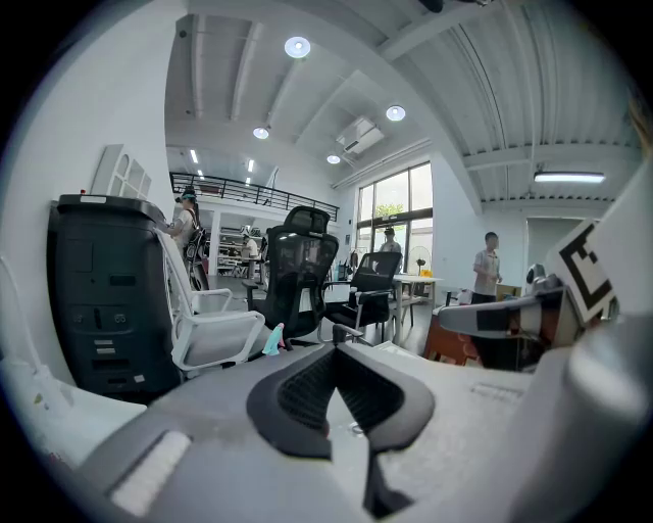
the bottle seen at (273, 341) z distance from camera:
32 cm
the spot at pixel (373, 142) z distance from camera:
416 cm
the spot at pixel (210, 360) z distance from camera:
48 cm
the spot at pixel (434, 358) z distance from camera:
144 cm
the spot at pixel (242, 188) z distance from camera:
494 cm
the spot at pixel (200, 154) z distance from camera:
368 cm
